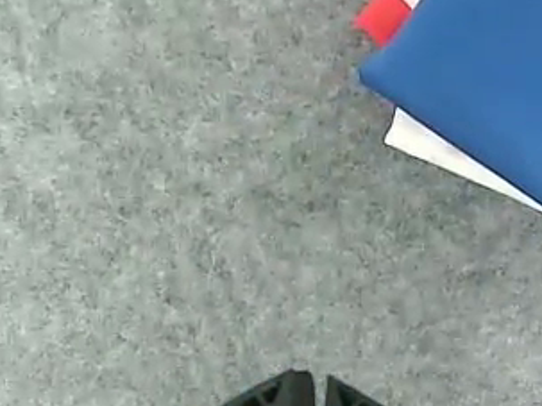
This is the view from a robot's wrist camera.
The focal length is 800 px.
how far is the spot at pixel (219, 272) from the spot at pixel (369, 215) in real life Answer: approx. 0.054 m
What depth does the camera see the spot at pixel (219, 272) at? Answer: approx. 0.272 m
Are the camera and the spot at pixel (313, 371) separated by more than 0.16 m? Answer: yes
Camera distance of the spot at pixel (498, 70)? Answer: approx. 0.220 m
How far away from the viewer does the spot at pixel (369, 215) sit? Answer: approx. 0.272 m
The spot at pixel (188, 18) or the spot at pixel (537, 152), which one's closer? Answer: the spot at pixel (537, 152)
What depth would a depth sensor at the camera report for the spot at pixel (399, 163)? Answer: approx. 0.272 m
